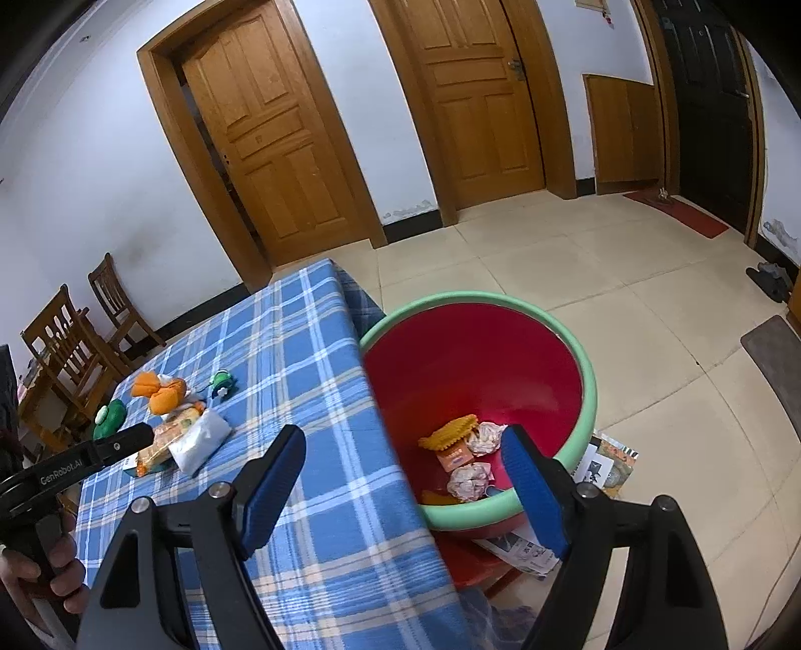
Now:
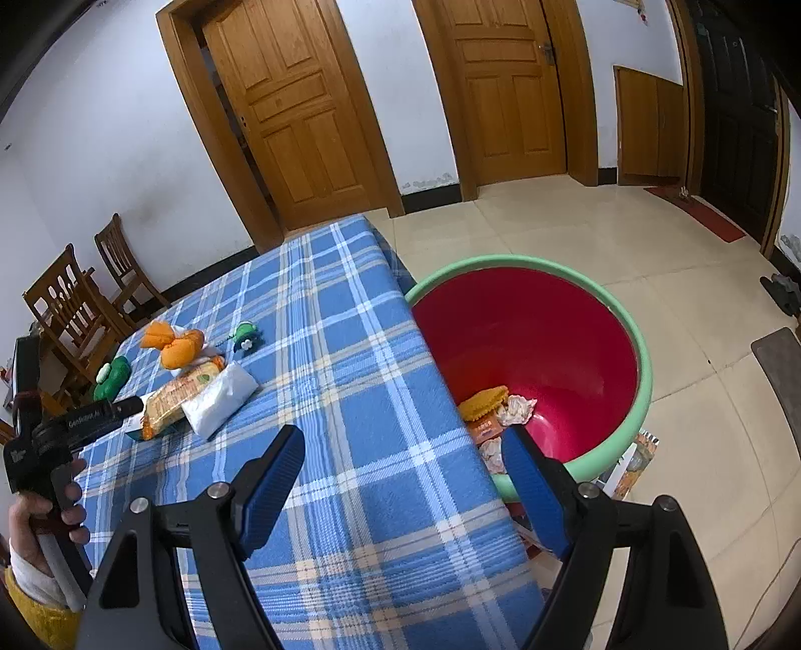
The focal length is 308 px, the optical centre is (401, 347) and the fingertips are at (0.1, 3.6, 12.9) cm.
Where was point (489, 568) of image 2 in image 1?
[411, 589]
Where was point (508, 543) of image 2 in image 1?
[429, 567]
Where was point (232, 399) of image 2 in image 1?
[210, 441]
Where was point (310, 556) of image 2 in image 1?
[270, 573]
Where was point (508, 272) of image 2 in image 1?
[459, 308]
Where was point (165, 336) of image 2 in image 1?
[152, 386]
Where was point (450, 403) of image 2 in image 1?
[385, 442]
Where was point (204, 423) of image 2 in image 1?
[187, 462]
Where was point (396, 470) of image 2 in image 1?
[337, 502]
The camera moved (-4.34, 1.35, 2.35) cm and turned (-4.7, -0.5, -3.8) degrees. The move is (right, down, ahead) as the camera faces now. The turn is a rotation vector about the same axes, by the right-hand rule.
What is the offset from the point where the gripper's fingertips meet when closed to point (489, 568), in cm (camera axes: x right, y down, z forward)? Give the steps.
In image 1: (411, 589)
Lens distortion: too large to triangulate
Estimated depth ≈ 11.5 cm
Right of the camera ≈ 4.2 cm
Down from the camera ≈ 10.6 cm
Offset = (right, down, depth) − fingertips = (4.2, 10.6, 11.5) − (0.1, 3.6, 12.9) = (4.1, 7.0, -1.4) cm
Would the fingertips close on that exact spot? no
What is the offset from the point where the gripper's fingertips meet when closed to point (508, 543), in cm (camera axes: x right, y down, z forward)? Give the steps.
In image 1: (429, 567)
Lens distortion: too large to triangulate
Estimated depth ≈ 12.1 cm
Right of the camera ≈ 5.2 cm
Down from the camera ≈ 9.5 cm
Offset = (right, down, depth) − fingertips = (5.2, 9.5, 12.1) − (0.1, 3.6, 12.9) = (5.1, 5.9, -0.8) cm
Would the fingertips close on that exact spot? no
